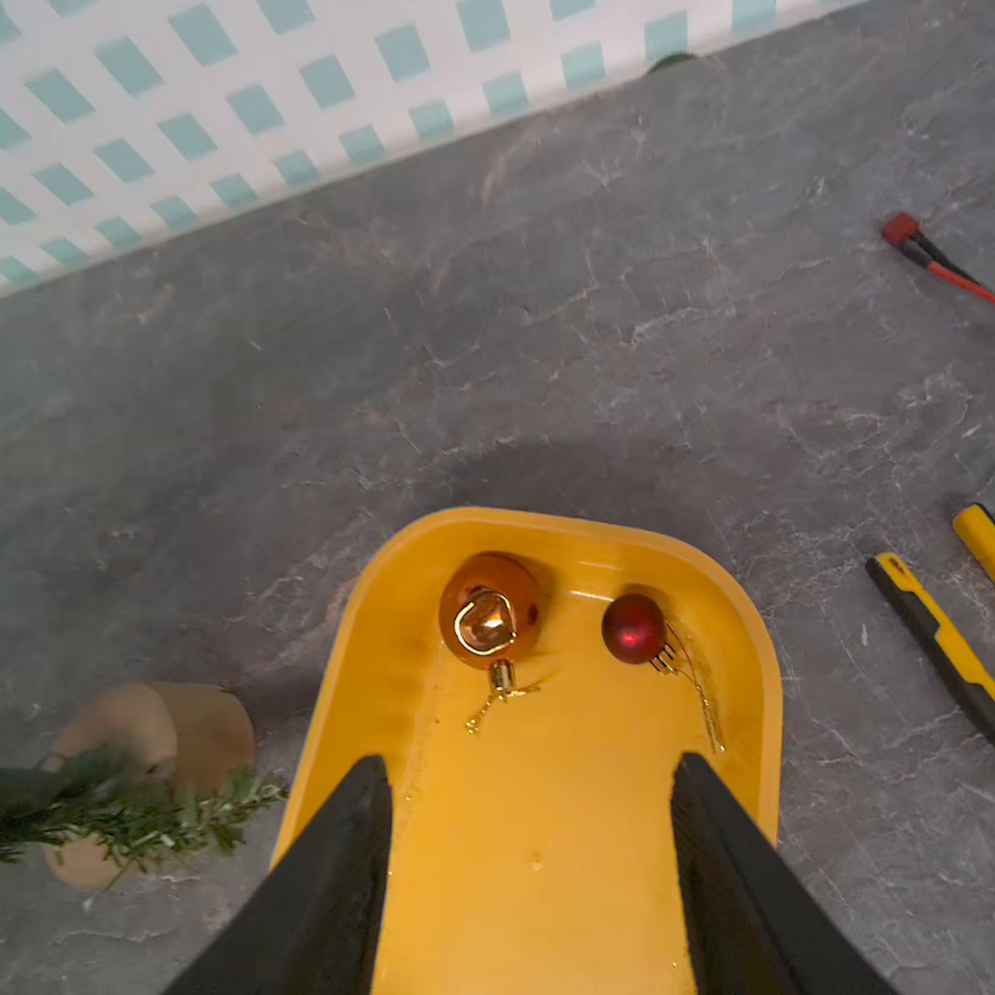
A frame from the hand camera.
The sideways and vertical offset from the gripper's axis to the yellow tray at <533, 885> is 0 centimetres to the left and 15 centimetres down.
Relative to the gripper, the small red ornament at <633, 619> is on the right.
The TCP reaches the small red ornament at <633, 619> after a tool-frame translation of 4 centimetres to the right, 6 centimetres down and 12 centimetres forward.
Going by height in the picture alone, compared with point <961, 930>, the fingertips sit higher.
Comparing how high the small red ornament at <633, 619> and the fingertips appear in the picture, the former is higher.
